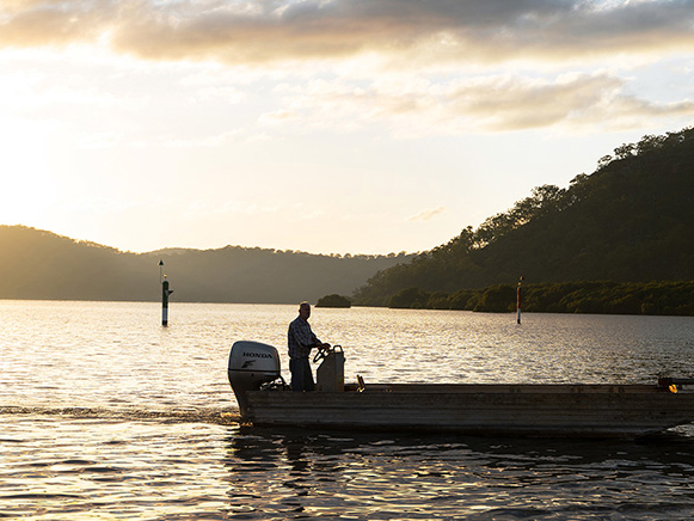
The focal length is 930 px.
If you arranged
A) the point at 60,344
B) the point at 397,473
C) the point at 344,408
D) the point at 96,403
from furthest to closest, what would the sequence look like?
1. the point at 60,344
2. the point at 96,403
3. the point at 344,408
4. the point at 397,473

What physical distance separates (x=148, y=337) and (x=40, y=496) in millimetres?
60841

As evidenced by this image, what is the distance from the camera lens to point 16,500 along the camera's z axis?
48.0 ft

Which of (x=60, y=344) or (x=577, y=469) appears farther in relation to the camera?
(x=60, y=344)

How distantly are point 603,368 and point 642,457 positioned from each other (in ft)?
86.9

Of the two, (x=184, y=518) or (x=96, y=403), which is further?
(x=96, y=403)

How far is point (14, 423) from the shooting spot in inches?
920

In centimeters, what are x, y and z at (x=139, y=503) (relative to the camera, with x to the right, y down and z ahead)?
(-329, 384, 1462)

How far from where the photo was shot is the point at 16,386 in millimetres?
32681

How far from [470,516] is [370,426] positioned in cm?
833

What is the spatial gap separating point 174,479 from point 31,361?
30.7 metres

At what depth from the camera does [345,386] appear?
24.7 meters

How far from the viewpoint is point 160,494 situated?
50.6 ft

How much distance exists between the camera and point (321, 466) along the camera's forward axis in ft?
60.9

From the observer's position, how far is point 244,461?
19.0 meters

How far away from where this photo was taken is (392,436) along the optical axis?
73.5 ft

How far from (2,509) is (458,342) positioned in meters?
60.3

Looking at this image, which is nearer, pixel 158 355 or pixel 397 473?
pixel 397 473

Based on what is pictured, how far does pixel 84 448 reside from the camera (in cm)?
1974

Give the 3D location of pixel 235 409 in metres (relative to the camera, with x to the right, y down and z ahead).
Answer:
(-3.24, 4.34, 27.06)

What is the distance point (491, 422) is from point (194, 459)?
7338 millimetres

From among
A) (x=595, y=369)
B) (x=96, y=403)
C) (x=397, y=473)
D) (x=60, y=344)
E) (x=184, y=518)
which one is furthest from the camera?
(x=60, y=344)

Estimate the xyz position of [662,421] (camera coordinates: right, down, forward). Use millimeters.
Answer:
(7334, 3739, 21796)
